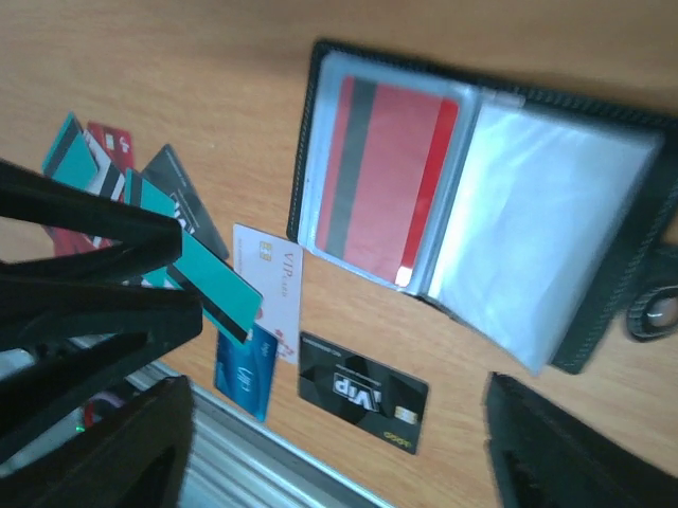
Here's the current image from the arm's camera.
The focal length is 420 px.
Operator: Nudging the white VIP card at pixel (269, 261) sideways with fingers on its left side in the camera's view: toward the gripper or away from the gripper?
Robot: Toward the gripper
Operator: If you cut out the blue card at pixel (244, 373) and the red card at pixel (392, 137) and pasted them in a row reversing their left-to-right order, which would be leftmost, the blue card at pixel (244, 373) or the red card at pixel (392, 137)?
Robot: The red card
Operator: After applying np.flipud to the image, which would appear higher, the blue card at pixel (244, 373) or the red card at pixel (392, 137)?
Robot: The blue card
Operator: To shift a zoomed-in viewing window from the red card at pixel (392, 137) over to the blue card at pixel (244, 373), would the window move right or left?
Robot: Left
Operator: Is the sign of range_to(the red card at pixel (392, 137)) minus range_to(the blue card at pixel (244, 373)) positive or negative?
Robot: Negative
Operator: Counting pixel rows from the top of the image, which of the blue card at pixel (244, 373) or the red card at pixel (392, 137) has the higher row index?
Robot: The blue card
